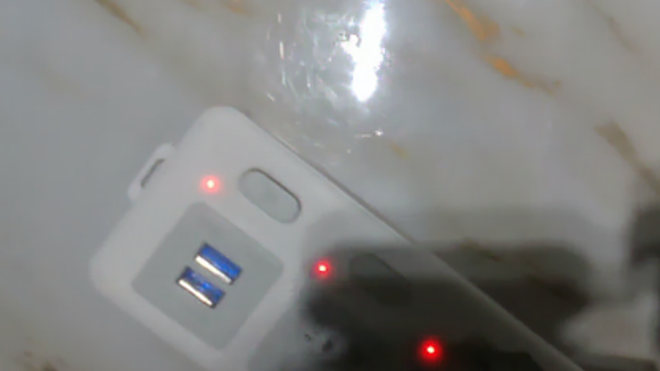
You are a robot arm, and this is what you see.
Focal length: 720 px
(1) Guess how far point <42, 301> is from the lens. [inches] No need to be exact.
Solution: 10 inches.
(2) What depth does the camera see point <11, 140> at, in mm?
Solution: 252 millimeters.
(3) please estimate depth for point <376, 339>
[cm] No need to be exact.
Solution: 22 centimeters.
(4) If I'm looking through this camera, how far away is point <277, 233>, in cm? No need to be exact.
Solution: 22 centimeters.
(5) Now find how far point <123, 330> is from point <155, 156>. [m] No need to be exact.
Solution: 0.06 meters.
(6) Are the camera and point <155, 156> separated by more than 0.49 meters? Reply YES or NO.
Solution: NO.
